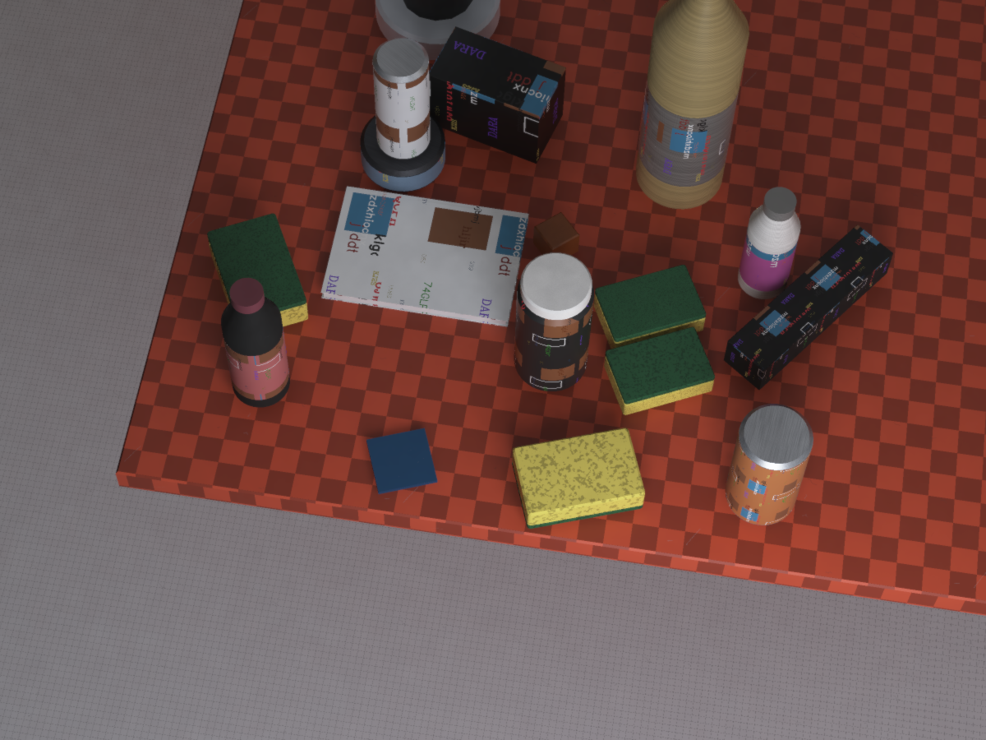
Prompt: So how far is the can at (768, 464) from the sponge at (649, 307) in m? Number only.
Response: 0.25

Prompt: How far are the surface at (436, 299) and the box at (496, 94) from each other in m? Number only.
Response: 0.21

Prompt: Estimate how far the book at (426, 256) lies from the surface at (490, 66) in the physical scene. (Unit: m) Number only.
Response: 0.20

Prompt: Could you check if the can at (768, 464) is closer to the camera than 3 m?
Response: yes

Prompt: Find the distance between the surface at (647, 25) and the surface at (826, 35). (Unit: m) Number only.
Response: 0.19

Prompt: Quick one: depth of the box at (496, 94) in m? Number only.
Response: 2.18

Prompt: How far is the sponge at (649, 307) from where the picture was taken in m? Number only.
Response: 2.12

